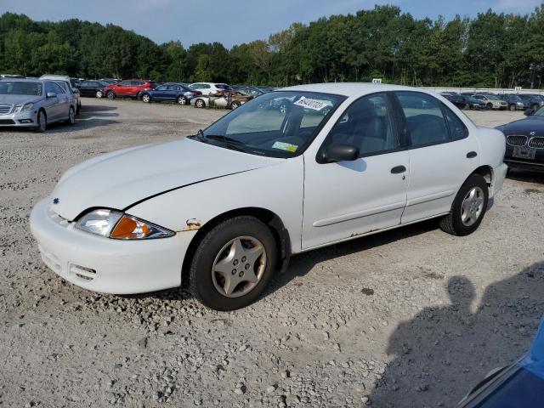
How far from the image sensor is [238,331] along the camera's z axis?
10.7 feet

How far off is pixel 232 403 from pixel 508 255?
3379 millimetres

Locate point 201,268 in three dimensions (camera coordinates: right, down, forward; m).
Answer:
(-0.47, 0.43, 3.21)

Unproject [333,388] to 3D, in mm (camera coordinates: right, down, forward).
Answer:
(350, 1046, 2711)

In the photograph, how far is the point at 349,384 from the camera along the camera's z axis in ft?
9.01

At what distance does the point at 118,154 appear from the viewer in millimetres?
4172

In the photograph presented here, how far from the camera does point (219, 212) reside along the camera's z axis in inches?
128

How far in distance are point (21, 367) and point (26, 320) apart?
0.54 metres

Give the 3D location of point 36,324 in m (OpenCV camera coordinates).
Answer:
(-1.60, 0.81, 3.23)

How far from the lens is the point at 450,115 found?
4922 millimetres

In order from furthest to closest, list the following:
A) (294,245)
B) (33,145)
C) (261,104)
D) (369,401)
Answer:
(33,145) > (261,104) > (294,245) > (369,401)

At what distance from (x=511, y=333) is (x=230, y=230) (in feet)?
6.77

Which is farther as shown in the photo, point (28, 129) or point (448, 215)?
point (28, 129)

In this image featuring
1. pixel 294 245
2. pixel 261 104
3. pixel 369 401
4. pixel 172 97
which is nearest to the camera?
pixel 369 401

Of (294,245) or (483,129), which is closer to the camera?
(294,245)

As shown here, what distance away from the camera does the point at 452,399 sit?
2.62 m

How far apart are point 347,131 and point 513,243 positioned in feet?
7.96

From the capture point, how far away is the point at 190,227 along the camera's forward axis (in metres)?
3.14

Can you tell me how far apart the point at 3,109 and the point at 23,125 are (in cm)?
60

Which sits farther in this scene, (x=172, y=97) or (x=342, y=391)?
(x=172, y=97)

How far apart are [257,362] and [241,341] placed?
9.6 inches

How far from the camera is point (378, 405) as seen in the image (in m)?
2.58

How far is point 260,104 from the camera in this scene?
15.2 ft
